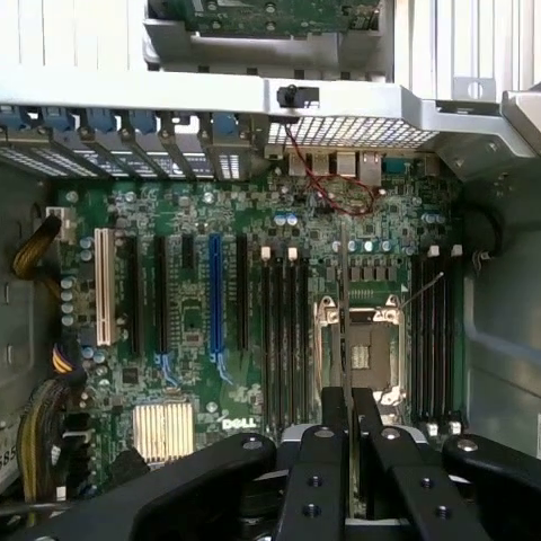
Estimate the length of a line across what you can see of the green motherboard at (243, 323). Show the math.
True size ≈ 27.1 cm
Edge pixels: (61, 334), (406, 315)
Size in pixels = √((406 - 61)² + (334 - 315)²) = 346 px
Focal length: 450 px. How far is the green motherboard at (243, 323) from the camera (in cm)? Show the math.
Depth = focal length × true size / size in pixels = 450 × 27.1 / 346 = 35.2 cm
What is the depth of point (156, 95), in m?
0.20
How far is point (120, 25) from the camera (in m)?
0.35
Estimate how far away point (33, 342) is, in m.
0.31
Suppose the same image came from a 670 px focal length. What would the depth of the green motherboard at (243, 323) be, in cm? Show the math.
Depth = focal length × true size / size in pixels = 670 × 27.1 / 346 = 52.5 cm
